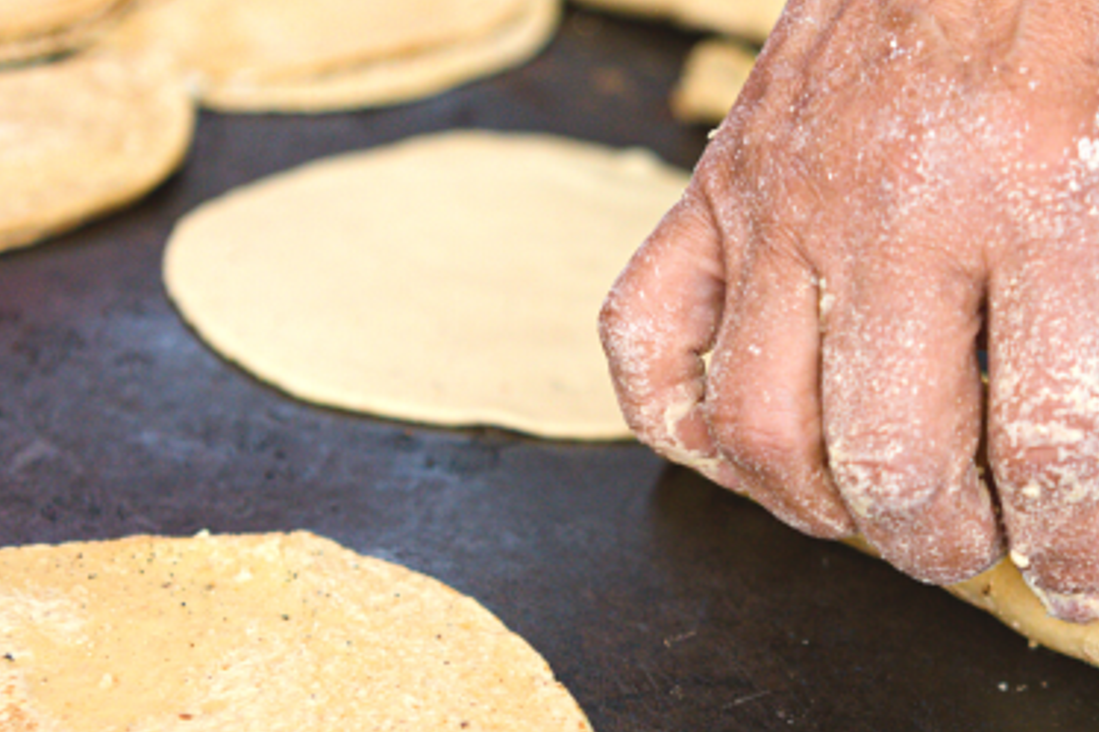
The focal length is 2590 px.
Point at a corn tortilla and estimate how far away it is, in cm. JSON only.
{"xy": [430, 280], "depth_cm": 56.2}
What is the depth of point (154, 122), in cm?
59.5
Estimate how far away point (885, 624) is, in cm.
47.7
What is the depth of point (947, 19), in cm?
41.4
